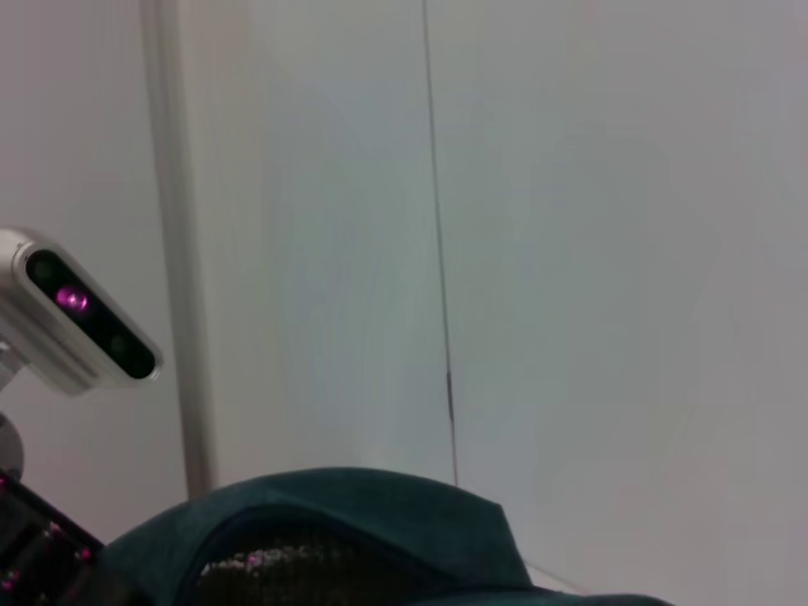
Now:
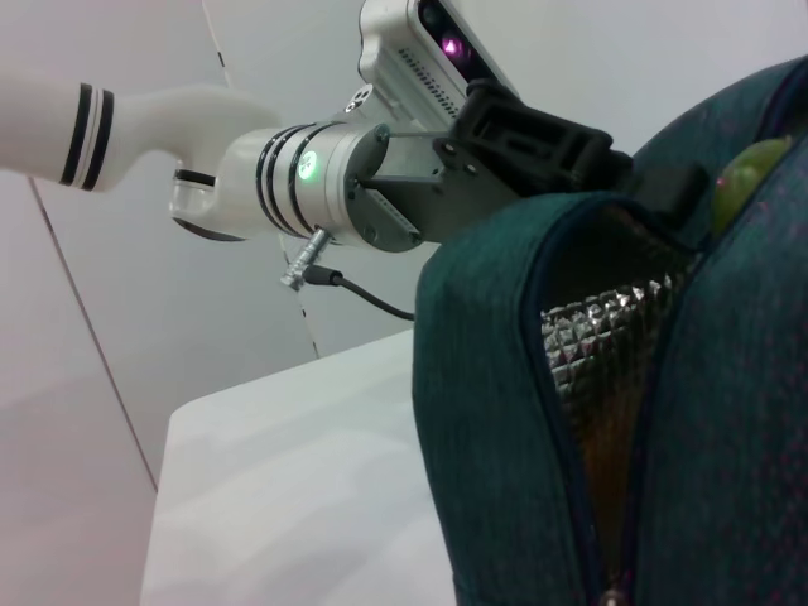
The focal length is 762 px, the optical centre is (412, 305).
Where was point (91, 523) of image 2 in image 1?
out of view
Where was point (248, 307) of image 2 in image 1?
out of view
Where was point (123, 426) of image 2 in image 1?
out of view
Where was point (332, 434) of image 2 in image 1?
out of view
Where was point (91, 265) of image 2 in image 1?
out of view
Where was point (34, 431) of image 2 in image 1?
out of view
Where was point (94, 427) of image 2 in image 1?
out of view
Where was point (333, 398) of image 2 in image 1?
out of view
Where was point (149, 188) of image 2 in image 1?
out of view
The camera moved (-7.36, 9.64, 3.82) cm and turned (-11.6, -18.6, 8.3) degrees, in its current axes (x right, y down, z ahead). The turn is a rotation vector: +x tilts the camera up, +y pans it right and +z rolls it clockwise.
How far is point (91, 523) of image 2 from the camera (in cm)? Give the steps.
Match in image 1: out of view, so can't triangulate
Depth ≈ 148.2 cm
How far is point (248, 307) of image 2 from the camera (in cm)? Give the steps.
Match in image 1: out of view, so can't triangulate
Depth ≈ 151.7 cm
